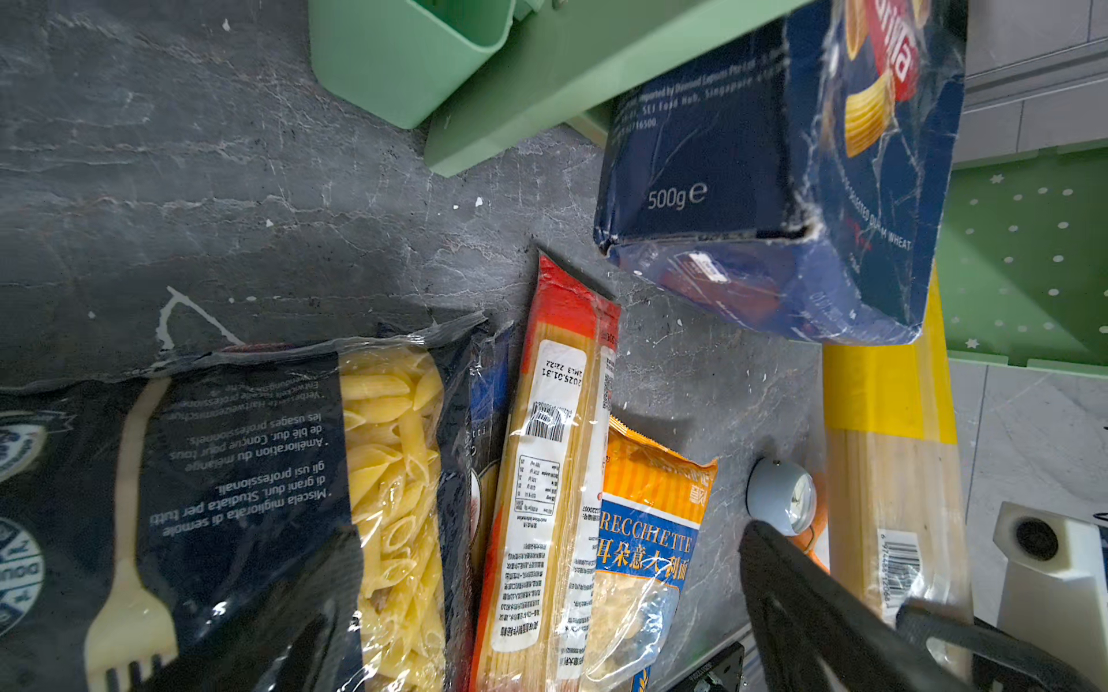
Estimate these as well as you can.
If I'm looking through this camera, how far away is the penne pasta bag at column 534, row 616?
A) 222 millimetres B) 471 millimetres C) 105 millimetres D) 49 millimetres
A
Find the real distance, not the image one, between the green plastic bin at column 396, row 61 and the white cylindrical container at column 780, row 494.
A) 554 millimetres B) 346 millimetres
A
